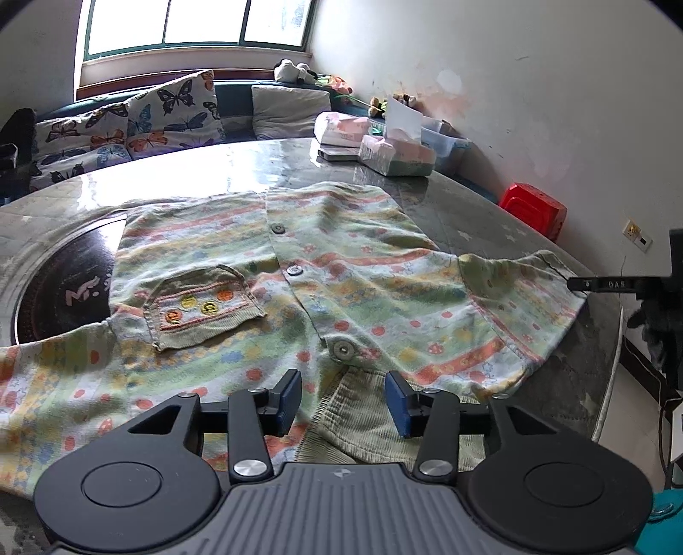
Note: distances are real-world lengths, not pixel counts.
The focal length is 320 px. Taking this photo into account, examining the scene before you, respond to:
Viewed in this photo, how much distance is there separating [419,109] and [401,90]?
0.725ft

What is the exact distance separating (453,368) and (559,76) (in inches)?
73.48

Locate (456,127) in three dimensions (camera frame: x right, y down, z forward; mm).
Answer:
(709, -1077, 1692)

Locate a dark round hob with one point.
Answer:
(64, 281)

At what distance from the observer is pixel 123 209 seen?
0.300 meters

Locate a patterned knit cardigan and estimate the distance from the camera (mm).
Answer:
(307,273), 251 mm

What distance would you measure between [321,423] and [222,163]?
444 millimetres

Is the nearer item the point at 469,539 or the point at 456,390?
the point at 469,539

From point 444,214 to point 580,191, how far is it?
1.454 meters

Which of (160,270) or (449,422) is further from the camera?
(160,270)

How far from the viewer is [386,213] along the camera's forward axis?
37.1 cm

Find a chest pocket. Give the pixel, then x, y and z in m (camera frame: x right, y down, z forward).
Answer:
(200, 307), at (-0.103, 0.006, 0.212)

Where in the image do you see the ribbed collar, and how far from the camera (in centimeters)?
[363, 422], 16.3 centimeters

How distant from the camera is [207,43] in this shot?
1.797m

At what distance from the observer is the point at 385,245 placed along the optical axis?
12.67 inches

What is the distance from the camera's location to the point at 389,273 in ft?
0.911

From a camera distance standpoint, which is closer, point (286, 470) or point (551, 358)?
point (286, 470)

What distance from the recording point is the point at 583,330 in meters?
0.290

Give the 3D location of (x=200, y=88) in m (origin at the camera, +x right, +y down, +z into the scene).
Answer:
(-0.827, -1.213, 1.389)

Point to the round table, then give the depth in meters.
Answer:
[239,166], 0.442 meters

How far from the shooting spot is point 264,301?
0.225 meters

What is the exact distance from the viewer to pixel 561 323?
0.937 feet
